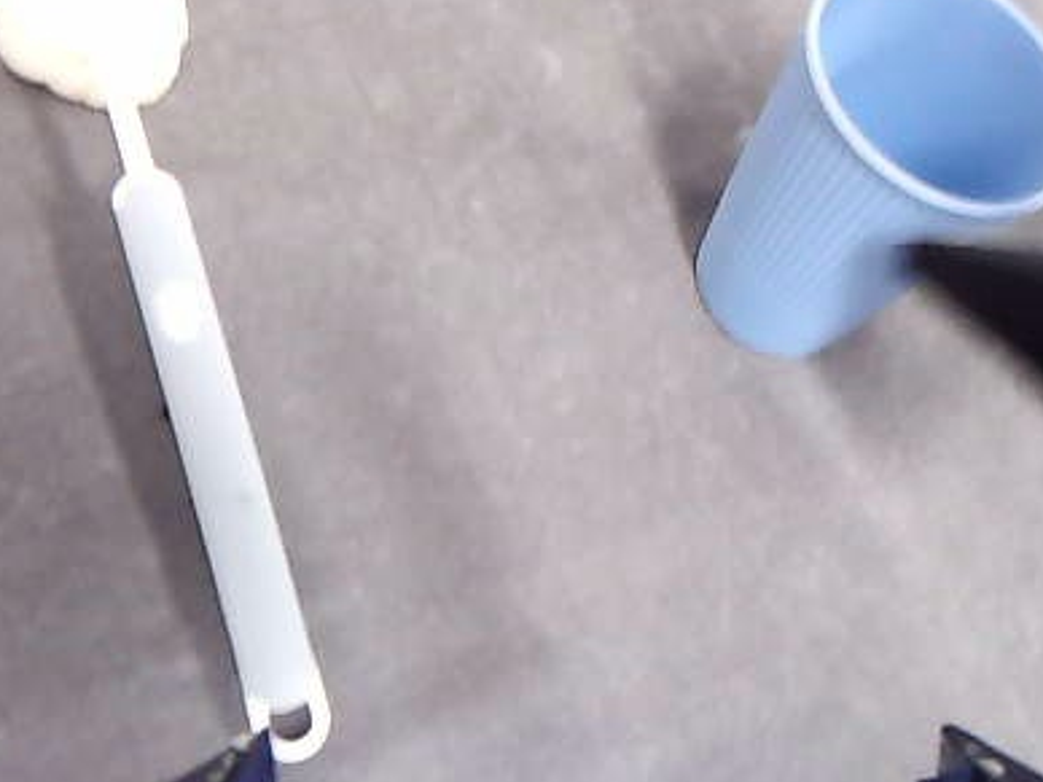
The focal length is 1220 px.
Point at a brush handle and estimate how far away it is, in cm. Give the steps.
Position in the image: (197, 377)
Opposite edges: (138, 171), (301, 758)
Size in pixels = sqrt((301 - 138)**2 + (758 - 171)**2) = 609 px
Physical size ~ 17.0 cm
Depth = focal length * physical size / size in pixels = 1220 * 17.0 / 609 = 34.1 cm
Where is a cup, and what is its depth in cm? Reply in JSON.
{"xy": [920, 119], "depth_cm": 37.7}
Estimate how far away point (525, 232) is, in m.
0.403
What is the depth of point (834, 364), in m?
0.425
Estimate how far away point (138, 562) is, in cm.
32.5
